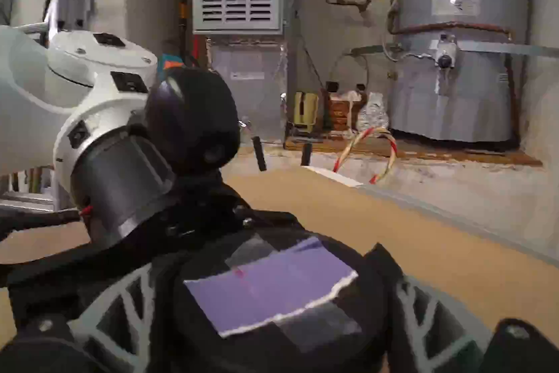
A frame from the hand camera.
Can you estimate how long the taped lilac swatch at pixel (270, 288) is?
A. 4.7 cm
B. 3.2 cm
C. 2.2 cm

A

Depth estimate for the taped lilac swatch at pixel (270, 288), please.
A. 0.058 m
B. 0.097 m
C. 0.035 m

B

